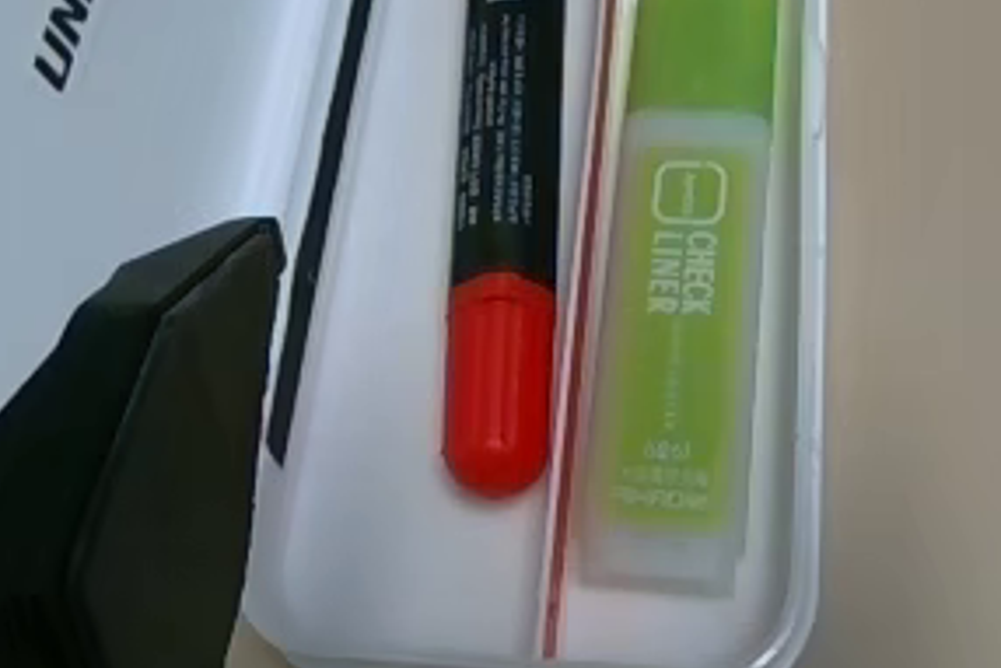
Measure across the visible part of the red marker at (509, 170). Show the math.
Actual size ≈ 1.6 cm
Opposite edges: (461, 169), (559, 173)
Apparent size = √((559 - 461)² + (173 - 169)²) = 98 px
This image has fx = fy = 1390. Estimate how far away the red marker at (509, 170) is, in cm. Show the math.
Depth = focal length × actual size / apparent size = 1390 × 1.6 / 98 = 22.7 cm
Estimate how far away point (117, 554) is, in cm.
8.5
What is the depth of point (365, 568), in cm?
20.9
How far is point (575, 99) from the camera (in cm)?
24.5
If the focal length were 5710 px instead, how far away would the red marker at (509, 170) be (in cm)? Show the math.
Depth = focal length × actual size / apparent size = 5710 × 1.6 / 98 = 93.2 cm
